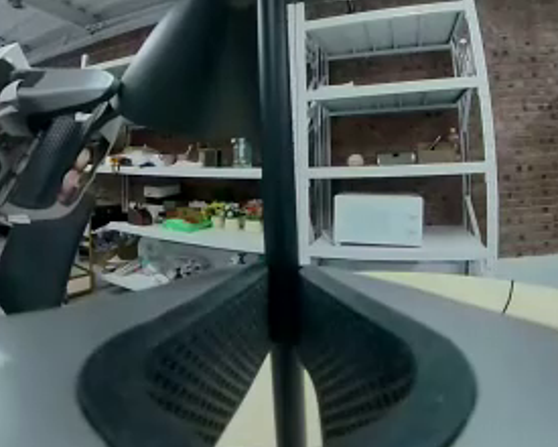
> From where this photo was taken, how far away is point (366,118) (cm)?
198.5 centimeters
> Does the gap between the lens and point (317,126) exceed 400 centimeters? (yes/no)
no
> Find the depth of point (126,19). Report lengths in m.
2.523 meters
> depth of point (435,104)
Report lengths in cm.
173.2 centimeters
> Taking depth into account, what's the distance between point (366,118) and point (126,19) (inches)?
105.6 inches
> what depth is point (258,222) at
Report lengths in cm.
199.7 centimeters
